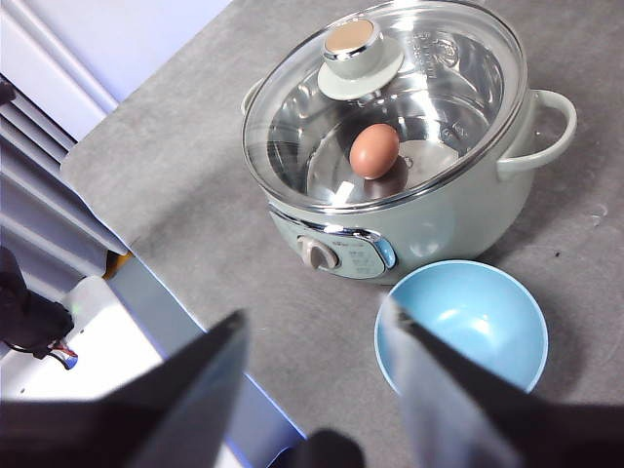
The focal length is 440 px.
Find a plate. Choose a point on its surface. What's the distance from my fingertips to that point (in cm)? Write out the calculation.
Where the fingertips would meet: pixel (319, 317), depth ≈ 13.4 cm
Plate: pixel (460, 326), depth ≈ 36.8 cm
Forward = object depth − fingertip depth = 36.8 − 13.4 = 23.4 cm
Right of the fingertips ≈ 11.8 cm
Down from the fingertips ≈ 5.2 cm
Distance = √(forward² + right² + down²) = √(23.4² + 11.8² + 5.2²) = 26.7 cm
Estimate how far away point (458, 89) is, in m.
0.41
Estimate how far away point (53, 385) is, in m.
0.51
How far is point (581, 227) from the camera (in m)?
0.39
